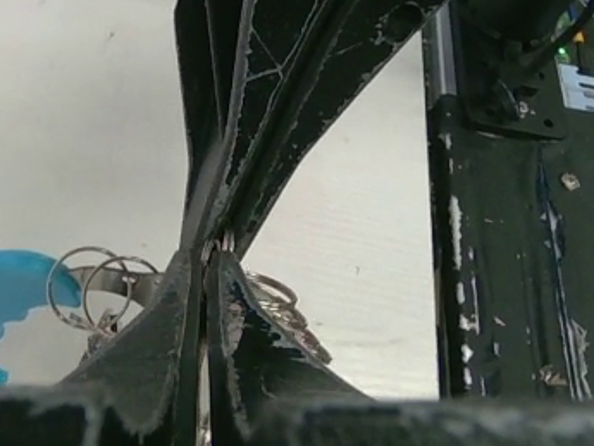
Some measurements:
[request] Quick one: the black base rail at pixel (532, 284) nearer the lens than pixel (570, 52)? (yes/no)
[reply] Yes.
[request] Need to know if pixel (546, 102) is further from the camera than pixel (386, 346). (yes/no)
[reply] Yes.
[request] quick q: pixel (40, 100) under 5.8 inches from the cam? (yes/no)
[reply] No.
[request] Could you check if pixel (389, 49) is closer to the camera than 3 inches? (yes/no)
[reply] No.
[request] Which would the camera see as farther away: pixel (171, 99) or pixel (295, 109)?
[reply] That's pixel (171, 99).
